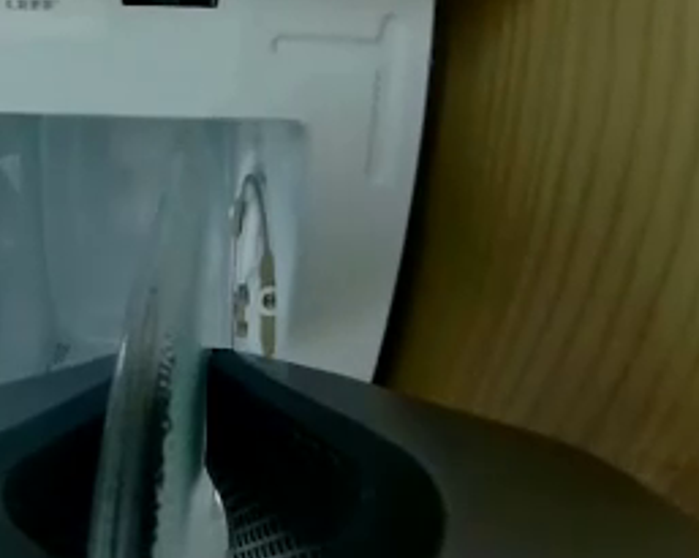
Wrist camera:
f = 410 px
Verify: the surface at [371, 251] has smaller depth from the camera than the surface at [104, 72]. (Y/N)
N
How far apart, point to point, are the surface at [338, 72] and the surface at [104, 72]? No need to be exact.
0.05 m
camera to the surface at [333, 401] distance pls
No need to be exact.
0.09 m
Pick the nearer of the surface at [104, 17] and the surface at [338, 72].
the surface at [104, 17]
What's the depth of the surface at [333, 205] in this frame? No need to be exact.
0.10 m
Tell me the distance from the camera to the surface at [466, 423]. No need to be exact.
0.09 m
